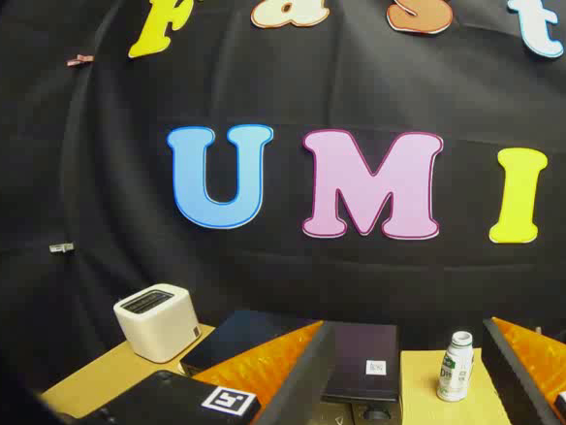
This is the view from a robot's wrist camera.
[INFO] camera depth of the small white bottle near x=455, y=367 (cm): 45.0
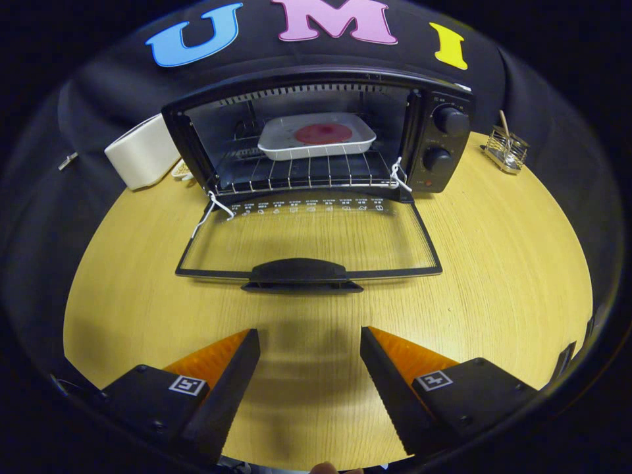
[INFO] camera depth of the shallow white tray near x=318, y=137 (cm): 26.9
